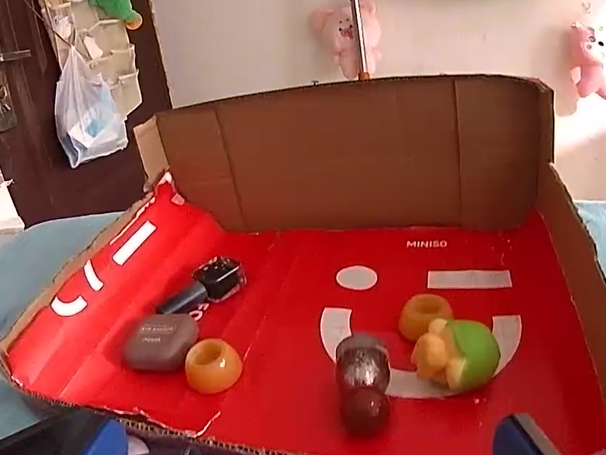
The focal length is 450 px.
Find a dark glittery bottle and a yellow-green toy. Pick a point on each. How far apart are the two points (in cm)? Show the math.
Dark glittery bottle: pixel (363, 375), depth ≈ 23.4 cm
Yellow-green toy: pixel (456, 353), depth ≈ 22.3 cm
Difference across the image ≈ 4.9 cm
Depth difference = 23.4 − 22.3 = 1.1 cm
Total distance = √(difference across the image² + depth difference²) = √(4.9² + 1.1²) = 5.0 cm
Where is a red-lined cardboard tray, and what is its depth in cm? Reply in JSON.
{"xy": [589, 294], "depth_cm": 20.8}
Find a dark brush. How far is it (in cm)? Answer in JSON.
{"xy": [205, 286], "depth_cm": 34.8}
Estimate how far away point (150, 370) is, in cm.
28.9
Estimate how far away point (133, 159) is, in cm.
129.3
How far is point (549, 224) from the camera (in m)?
0.304
